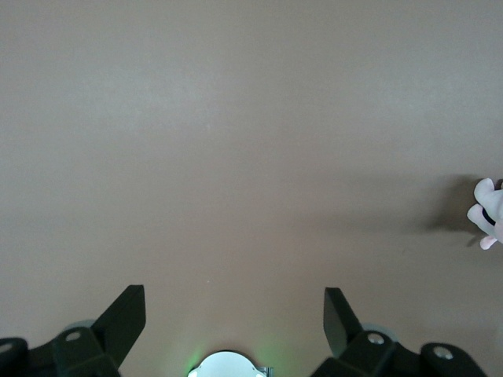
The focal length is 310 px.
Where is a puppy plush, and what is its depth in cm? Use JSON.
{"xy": [486, 214], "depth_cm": 58.4}
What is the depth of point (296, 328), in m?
0.678
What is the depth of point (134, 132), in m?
0.607
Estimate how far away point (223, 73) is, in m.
0.577
